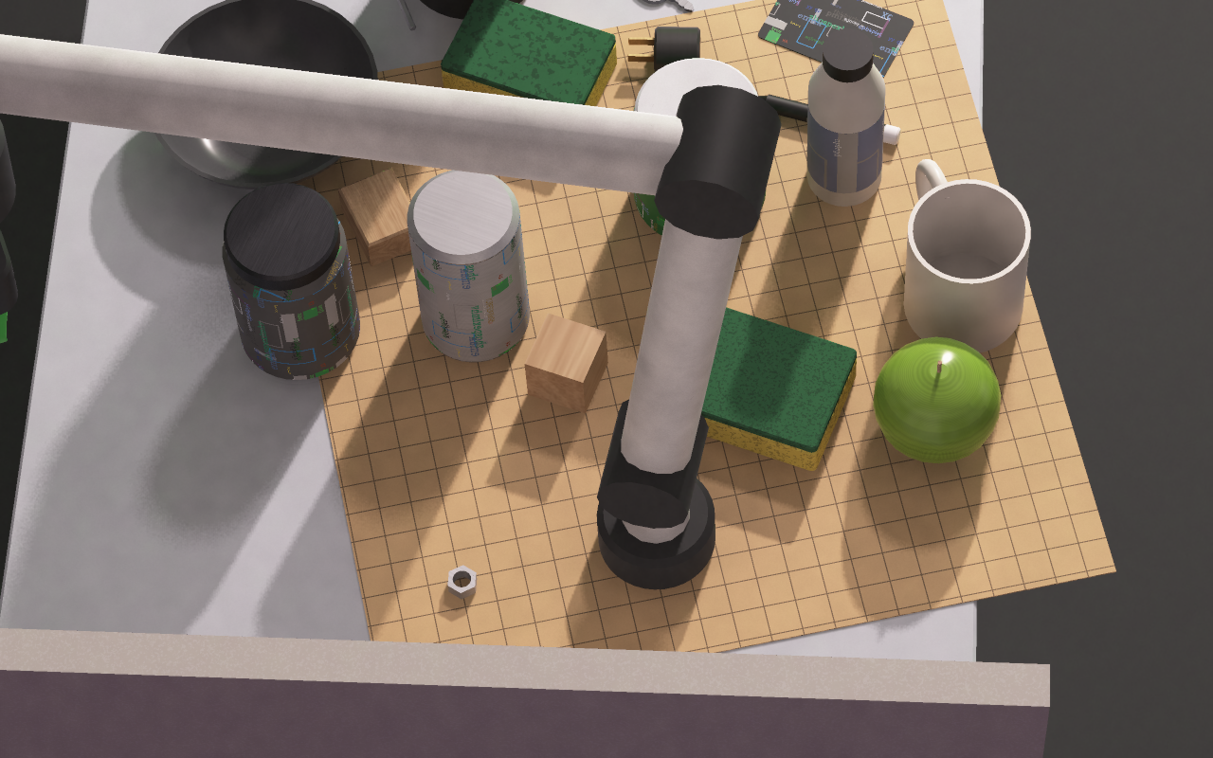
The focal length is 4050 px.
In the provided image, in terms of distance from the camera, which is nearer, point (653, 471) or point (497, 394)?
point (653, 471)

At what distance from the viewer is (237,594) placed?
2.382 m

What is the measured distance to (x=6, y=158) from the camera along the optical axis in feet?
7.141

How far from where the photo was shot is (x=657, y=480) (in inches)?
89.39

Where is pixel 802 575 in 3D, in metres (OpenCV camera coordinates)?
(0.115, 0.115, 2.373)

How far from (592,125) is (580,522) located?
0.439 m

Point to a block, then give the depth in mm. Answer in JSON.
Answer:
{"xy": [377, 215], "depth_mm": 2477}

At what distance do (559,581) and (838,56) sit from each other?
1.150ft

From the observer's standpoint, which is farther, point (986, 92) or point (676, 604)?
point (986, 92)

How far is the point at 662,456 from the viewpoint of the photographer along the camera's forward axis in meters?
2.254

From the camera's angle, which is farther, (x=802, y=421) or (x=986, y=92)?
(x=986, y=92)

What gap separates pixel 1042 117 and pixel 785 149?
101.4cm

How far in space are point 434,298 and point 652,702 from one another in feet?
2.274

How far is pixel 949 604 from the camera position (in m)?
2.360

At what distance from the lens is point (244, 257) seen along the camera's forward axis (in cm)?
235.6

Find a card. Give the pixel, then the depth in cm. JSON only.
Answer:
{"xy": [827, 16], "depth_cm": 256.9}

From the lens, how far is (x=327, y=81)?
204.6cm

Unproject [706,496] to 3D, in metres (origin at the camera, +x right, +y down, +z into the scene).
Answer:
(0.058, 0.069, 2.363)

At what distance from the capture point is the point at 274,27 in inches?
100.54
